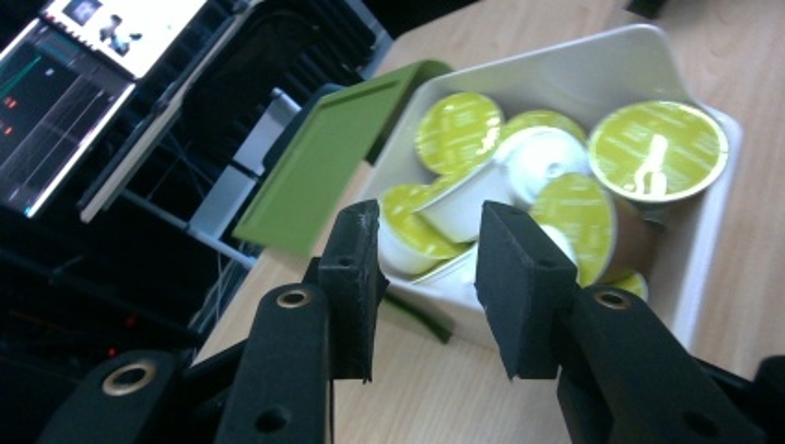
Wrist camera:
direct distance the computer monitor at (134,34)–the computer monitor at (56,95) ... 35.7cm
